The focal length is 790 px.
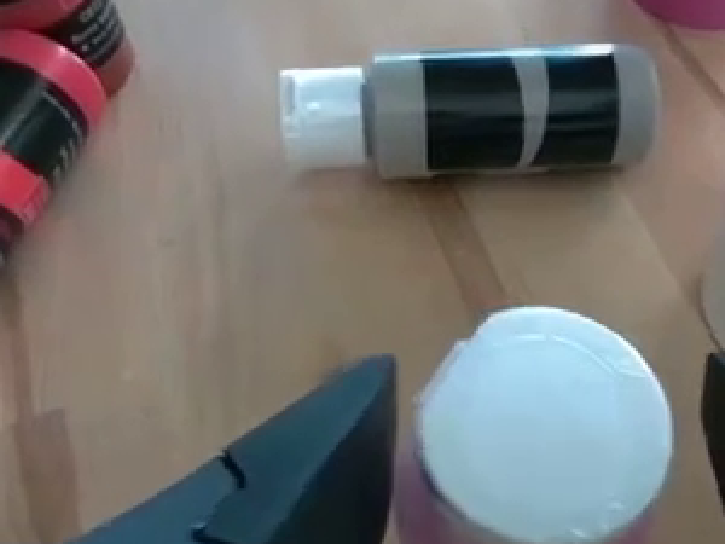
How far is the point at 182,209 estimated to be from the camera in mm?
225

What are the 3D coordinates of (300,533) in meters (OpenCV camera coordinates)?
(-0.005, 0.022, 0.068)

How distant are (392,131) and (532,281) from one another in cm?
5.3

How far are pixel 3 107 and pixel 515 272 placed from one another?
134 millimetres

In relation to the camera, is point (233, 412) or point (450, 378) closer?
point (450, 378)

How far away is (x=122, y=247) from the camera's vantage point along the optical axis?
22.0 cm

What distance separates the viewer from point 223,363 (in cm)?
19.9

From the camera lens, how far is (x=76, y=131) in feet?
0.737

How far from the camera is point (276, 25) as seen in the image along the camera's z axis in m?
0.264

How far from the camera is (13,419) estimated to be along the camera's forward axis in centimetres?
19.6

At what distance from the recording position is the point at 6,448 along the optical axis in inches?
7.56

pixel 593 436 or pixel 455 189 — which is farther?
pixel 455 189

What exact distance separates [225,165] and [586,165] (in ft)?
0.334

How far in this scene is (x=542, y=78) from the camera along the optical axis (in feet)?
0.647

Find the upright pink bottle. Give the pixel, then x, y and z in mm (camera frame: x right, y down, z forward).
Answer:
(528, 482), at (17, 22, 81)

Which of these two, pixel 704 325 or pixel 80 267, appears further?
pixel 80 267

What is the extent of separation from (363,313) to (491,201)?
4.9 centimetres

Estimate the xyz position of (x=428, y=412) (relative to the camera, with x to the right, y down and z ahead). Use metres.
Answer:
(0.008, 0.015, 0.087)
